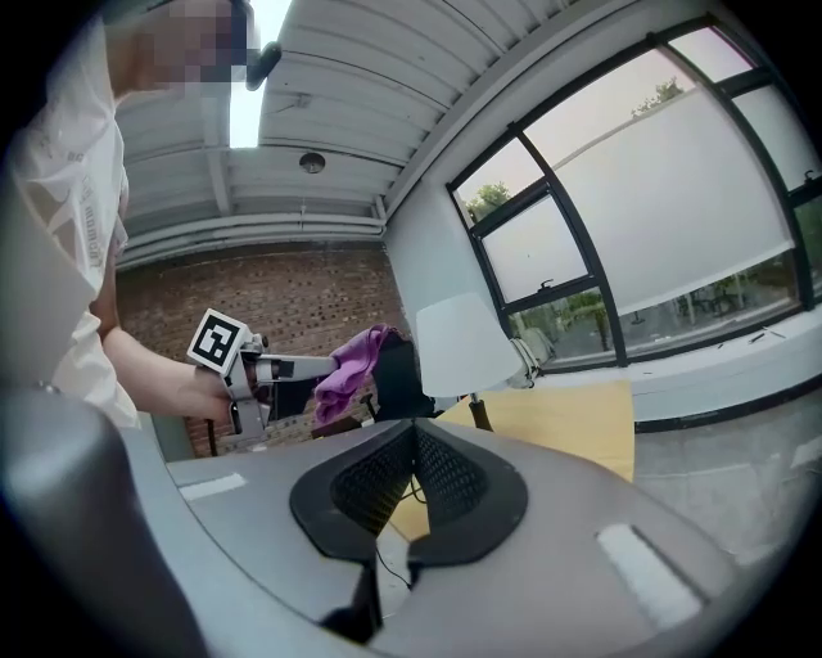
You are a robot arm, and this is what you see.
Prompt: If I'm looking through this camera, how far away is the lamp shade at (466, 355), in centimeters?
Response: Around 31.9 centimeters.

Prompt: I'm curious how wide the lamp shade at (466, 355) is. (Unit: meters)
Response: roughly 0.165 meters

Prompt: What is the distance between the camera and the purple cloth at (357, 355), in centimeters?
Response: That's 26.0 centimeters.

